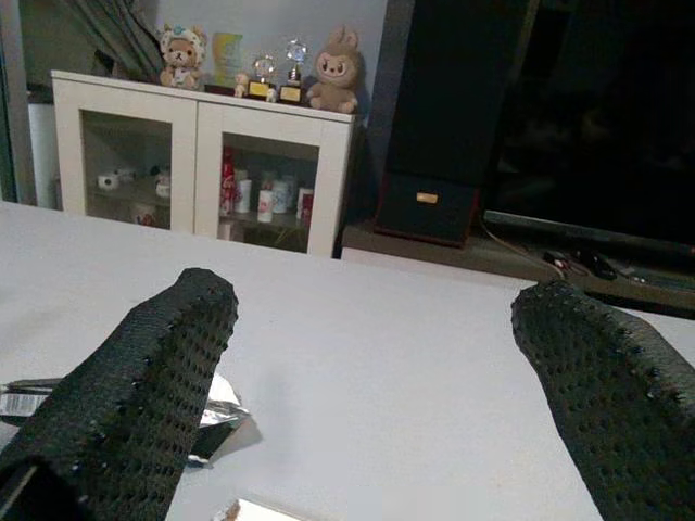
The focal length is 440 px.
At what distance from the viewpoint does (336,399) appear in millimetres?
327

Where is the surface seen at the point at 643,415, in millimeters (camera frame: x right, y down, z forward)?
(44, 24, 67)

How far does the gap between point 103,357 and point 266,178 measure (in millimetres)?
1131

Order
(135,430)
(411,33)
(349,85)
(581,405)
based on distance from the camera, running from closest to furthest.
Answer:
(135,430) → (581,405) → (411,33) → (349,85)

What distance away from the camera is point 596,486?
0.08 metres

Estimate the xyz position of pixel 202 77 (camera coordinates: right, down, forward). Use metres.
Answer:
(-0.426, -0.523, 1.279)

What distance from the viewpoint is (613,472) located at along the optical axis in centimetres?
7.3

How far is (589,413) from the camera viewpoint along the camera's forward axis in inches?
3.10

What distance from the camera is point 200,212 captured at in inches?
43.81

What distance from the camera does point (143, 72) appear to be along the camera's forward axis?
1317mm

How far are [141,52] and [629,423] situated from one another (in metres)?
1.53

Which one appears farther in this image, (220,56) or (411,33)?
(220,56)

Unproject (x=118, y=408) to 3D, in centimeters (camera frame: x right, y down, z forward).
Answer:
(-3.0, 2.0, 5.8)

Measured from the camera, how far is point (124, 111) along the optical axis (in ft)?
3.44

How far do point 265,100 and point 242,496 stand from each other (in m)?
1.18

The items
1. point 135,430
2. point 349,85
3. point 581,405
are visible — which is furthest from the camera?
point 349,85

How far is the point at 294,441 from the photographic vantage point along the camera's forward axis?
11.10 inches

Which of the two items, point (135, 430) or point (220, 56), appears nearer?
point (135, 430)

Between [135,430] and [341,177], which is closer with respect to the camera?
[135,430]

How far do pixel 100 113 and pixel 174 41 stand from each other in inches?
12.37

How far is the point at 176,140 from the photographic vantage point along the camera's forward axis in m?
1.06

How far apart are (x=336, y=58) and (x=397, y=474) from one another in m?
1.19

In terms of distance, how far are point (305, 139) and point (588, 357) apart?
101.2cm
